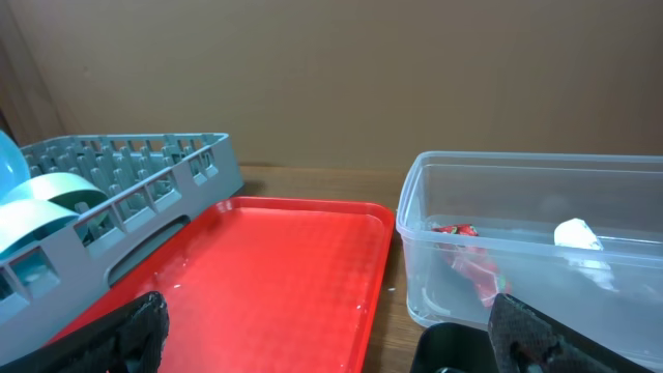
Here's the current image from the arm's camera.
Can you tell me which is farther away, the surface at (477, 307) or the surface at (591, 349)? the surface at (477, 307)
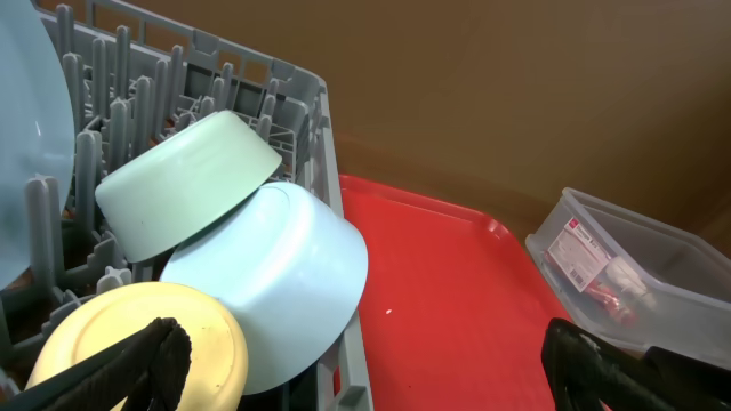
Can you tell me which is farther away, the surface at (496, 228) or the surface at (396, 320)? the surface at (496, 228)
